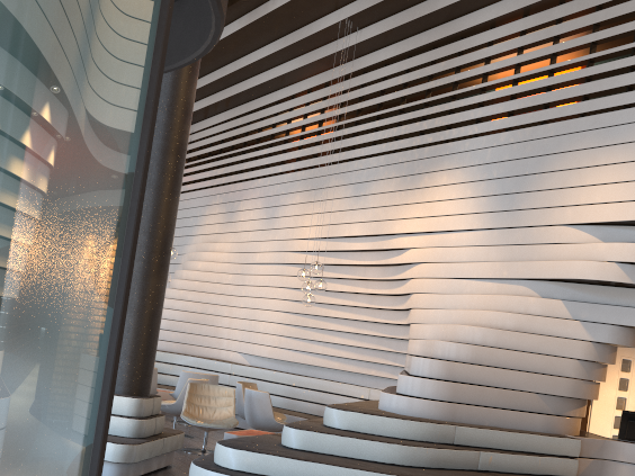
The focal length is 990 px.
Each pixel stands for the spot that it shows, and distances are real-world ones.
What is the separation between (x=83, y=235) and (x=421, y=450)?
584cm

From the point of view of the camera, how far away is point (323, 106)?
14.9 meters

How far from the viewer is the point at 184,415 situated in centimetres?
1114

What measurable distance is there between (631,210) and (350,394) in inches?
240

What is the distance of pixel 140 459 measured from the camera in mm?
8698

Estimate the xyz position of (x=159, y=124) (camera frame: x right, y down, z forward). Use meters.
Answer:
(-1.46, -1.05, 9.42)

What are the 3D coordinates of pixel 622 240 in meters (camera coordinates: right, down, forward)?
(2.76, 0.02, 8.87)

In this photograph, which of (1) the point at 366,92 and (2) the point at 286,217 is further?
(2) the point at 286,217

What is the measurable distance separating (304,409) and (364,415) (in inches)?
241

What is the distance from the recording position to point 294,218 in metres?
14.9

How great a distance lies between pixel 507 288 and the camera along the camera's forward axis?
9.94 metres

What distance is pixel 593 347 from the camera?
898cm

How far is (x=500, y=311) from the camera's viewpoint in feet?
31.8

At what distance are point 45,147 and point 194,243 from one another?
1644 centimetres

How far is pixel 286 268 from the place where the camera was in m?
14.9

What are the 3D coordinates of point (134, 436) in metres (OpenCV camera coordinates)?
(-1.64, 1.78, 8.92)

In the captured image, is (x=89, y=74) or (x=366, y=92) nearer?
(x=89, y=74)

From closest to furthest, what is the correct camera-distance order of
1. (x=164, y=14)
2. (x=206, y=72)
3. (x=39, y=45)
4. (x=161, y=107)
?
(x=39, y=45) < (x=164, y=14) < (x=161, y=107) < (x=206, y=72)

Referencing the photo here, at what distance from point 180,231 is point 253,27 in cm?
593

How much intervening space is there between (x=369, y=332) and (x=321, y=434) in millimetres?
5480

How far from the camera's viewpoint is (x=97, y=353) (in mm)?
2516

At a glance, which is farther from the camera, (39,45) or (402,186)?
(402,186)

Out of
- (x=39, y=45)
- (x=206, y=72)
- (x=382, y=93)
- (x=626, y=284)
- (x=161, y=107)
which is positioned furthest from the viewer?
(x=206, y=72)
